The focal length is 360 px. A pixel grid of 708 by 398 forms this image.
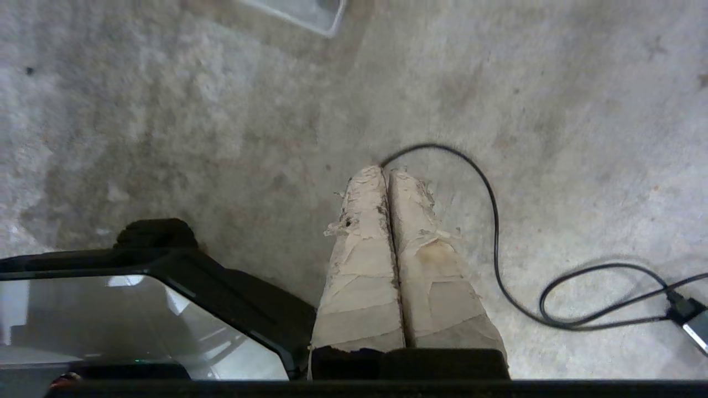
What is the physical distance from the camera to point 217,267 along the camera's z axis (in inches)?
16.02

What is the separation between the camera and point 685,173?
0.53 metres

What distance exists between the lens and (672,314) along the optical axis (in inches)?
22.33

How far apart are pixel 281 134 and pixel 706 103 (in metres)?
0.62

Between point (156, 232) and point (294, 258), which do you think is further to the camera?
point (294, 258)

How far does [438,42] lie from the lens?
0.51m

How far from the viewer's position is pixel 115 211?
586mm

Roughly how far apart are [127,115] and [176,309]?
0.37 metres

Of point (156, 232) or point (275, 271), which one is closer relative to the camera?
point (156, 232)

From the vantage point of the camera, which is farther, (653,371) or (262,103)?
(653,371)

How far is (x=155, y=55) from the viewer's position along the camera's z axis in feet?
1.75

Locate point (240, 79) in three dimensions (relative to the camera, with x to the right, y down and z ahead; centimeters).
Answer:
(-17.1, -18.3, 53.2)

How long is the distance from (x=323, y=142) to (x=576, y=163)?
0.38 m

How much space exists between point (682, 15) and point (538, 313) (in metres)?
0.48

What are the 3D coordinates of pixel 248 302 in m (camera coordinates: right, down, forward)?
(-0.117, 0.112, 0.391)

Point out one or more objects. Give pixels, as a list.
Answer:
- black cable (495, 222)

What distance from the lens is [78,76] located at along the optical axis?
0.55 m

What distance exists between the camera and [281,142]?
54.7cm
